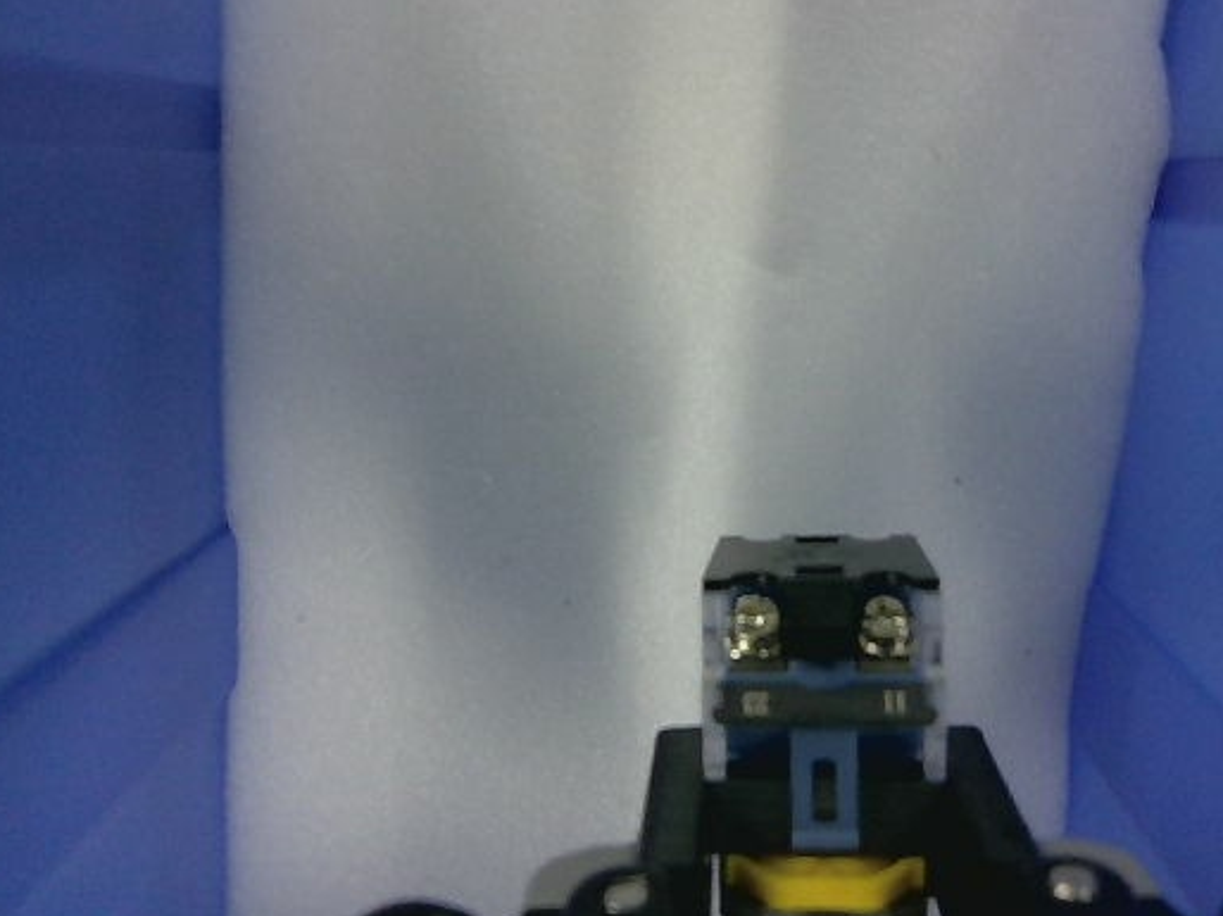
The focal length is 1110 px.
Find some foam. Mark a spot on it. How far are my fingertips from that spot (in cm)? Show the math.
Where the fingertips would meet: pixel (816, 793), depth ≈ 16.0 cm
Foam: pixel (691, 174), depth ≈ 22.3 cm
Forward = object depth - fingertip depth = 22.3 - 16.0 = 6.3 cm
Right of the fingertips ≈ -2.1 cm
Down from the fingertips ≈ -10.2 cm
Total distance = √(forward² + right² + down²) = √(6.3² + (-2.1)² + (-10.2)²) = 12.2 cm
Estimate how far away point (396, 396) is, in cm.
22.9
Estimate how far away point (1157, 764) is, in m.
0.21
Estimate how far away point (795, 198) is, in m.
0.22
